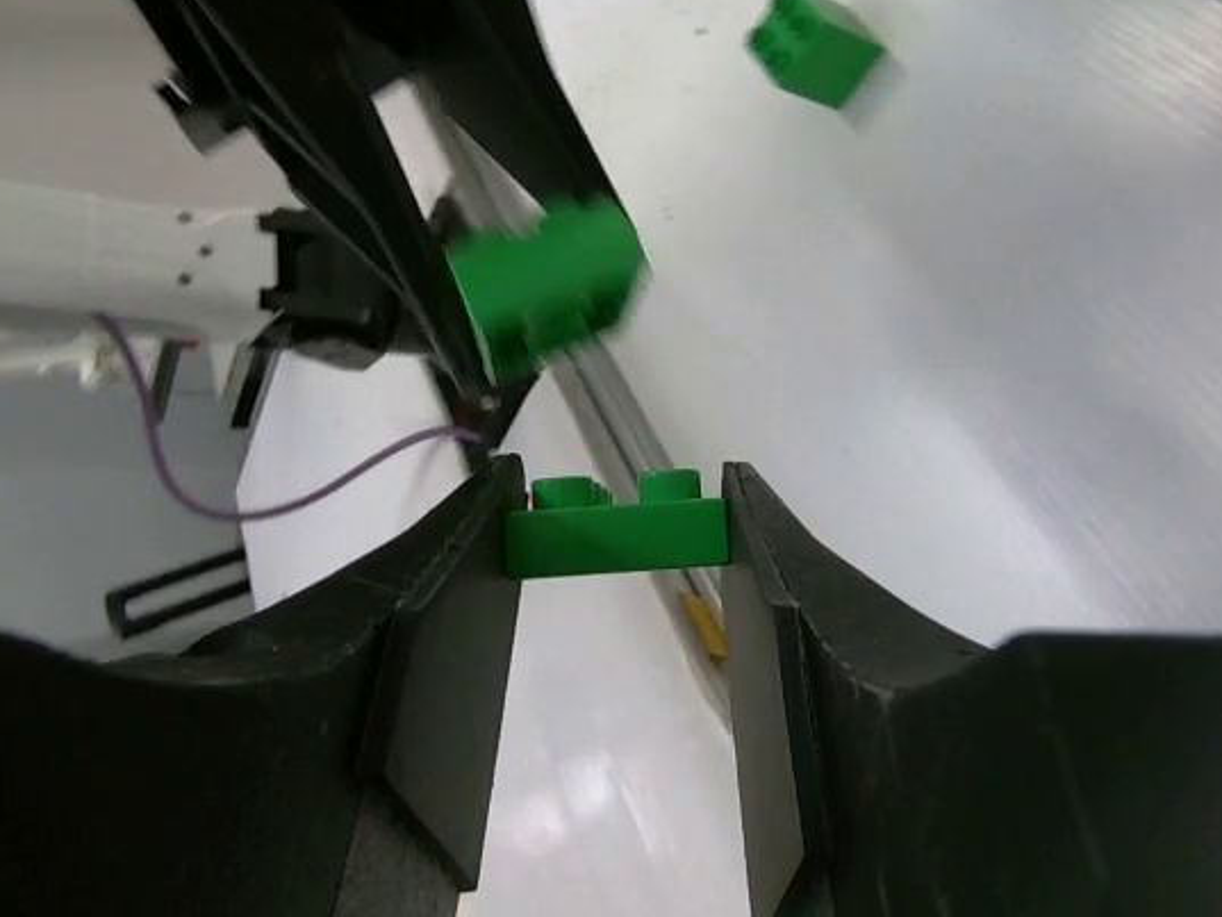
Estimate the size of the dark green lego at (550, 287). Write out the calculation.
True size ≈ 3.3 cm
Opposite edges: (470, 315), (642, 255)
Size in pixels = √((642 - 470)² + (315 - 255)²) = 182 px
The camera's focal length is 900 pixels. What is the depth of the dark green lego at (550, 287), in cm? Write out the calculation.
Distance = focal length × true size / size in pixels = 900 × 3.3 / 182 = 16.3 cm
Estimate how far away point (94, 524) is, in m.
2.55
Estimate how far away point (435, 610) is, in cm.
8.8
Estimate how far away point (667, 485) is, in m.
0.13
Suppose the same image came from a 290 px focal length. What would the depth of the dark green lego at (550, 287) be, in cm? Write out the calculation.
Distance = focal length × true size / size in pixels = 290 × 3.3 / 182 = 5.3 cm
